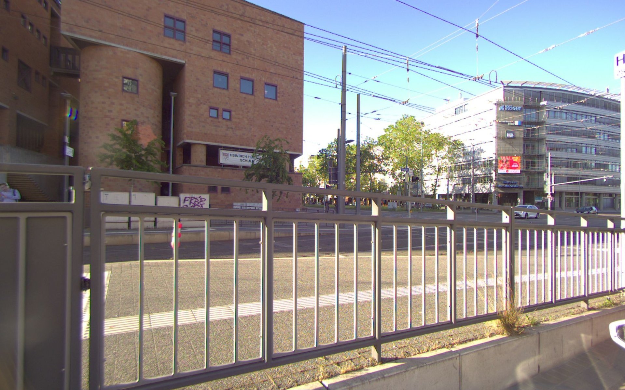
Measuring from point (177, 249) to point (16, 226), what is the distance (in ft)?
21.9

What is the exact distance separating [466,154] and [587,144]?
24.9 m

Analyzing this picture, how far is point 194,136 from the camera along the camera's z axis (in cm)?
2841

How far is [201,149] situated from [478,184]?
61.6 m

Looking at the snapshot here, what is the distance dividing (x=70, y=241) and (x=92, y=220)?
274 cm

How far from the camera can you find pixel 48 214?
442 inches

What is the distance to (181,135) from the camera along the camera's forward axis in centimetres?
2831

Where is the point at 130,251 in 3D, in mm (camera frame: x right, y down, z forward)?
(-4752, 1331, 8267)

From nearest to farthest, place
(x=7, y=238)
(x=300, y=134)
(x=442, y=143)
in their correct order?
1. (x=7, y=238)
2. (x=300, y=134)
3. (x=442, y=143)

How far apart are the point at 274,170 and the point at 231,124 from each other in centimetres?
749

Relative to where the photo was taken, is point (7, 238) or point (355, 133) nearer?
point (7, 238)

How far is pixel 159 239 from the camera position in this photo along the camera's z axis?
10235mm

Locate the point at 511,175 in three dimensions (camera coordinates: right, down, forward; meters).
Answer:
(40.75, -4.46, 66.40)

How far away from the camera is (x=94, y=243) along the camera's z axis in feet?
30.6

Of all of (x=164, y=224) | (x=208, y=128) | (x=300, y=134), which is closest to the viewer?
(x=164, y=224)

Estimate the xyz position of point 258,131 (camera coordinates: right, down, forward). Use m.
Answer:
(-5.59, -6.26, 31.88)

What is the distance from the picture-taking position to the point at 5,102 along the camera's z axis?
25.5m

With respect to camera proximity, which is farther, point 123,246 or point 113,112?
point 113,112

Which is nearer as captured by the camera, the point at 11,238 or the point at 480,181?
the point at 11,238

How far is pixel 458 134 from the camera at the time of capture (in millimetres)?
76110

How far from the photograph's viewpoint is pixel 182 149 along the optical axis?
111 feet

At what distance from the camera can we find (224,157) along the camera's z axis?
30.1 metres

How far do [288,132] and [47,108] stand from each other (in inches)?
996
